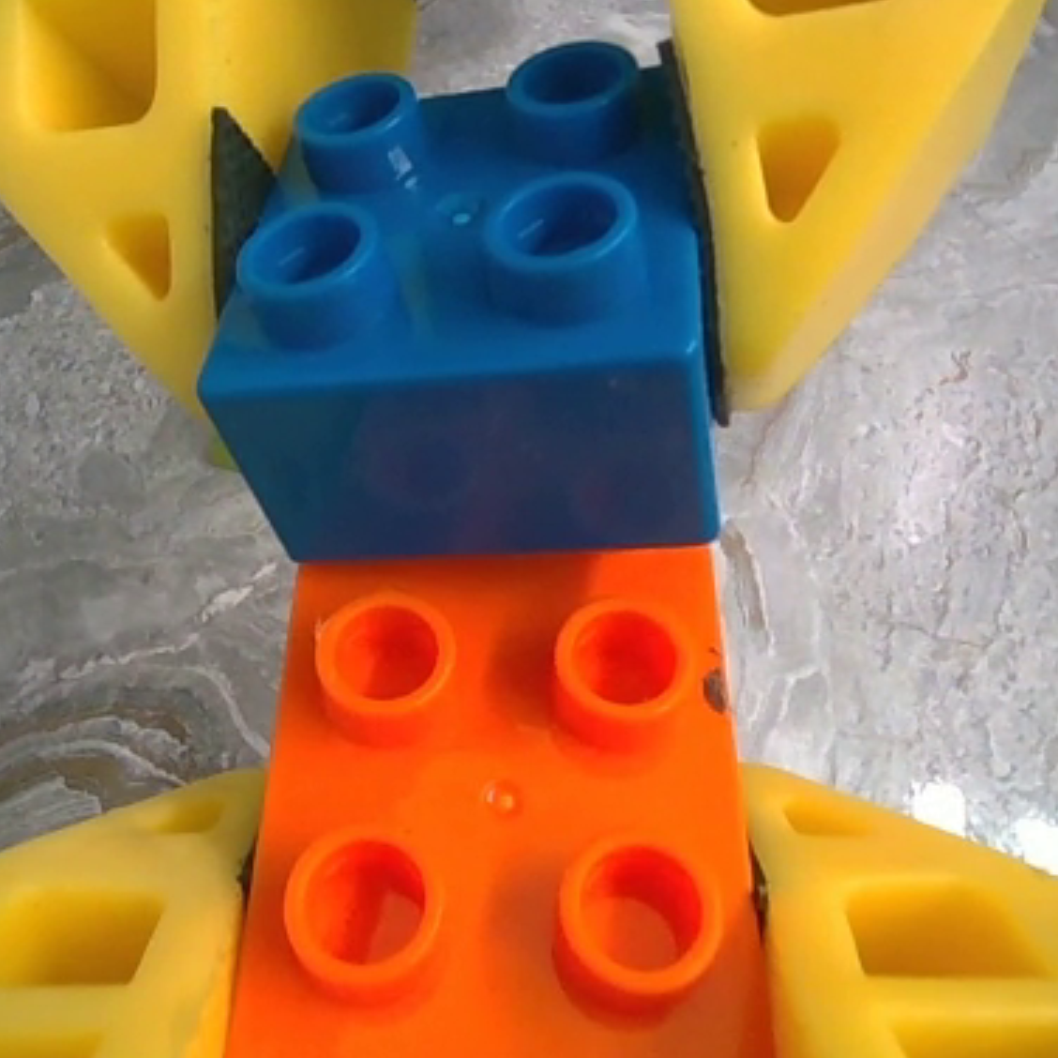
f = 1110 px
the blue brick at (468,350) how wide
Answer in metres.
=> The blue brick at (468,350): about 0.031 metres.
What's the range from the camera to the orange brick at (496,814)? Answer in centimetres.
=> Estimated at 7.0 centimetres.
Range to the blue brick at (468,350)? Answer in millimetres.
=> Depth: 66 millimetres.
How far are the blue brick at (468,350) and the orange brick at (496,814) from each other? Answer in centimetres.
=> ~3.0 centimetres
